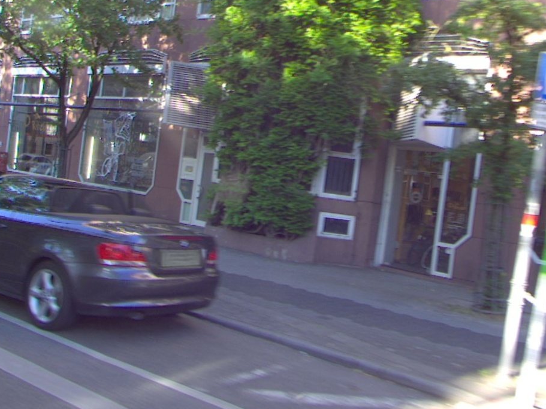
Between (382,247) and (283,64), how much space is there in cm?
448

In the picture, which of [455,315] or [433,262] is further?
[433,262]

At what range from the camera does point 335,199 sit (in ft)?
41.6

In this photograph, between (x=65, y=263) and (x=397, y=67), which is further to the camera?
(x=397, y=67)

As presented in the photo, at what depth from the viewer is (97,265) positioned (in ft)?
17.5

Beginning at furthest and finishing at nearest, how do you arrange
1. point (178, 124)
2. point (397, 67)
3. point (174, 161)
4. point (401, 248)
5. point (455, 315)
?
1. point (174, 161)
2. point (178, 124)
3. point (401, 248)
4. point (455, 315)
5. point (397, 67)

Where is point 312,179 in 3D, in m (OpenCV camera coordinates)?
(0.86, -0.52, 12.59)

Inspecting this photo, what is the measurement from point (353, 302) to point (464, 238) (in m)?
6.36

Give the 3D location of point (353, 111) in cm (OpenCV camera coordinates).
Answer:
(168, -183, 1204)

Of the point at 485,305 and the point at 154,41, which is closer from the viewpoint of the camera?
the point at 485,305

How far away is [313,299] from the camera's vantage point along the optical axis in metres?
8.48

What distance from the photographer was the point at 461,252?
12.1 m

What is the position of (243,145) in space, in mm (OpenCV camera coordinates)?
(-644, -1265, 13112)

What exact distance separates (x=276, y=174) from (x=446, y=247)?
3891 millimetres

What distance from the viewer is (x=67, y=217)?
5.78m

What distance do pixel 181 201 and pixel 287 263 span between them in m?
6.09

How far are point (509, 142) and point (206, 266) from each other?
5.19 meters

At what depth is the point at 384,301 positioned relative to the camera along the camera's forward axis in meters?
9.40

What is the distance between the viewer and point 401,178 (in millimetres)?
13661

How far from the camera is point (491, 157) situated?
29.5ft

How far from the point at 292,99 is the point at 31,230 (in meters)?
7.28

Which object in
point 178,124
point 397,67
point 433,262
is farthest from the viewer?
point 178,124

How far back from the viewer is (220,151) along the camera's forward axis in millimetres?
13716
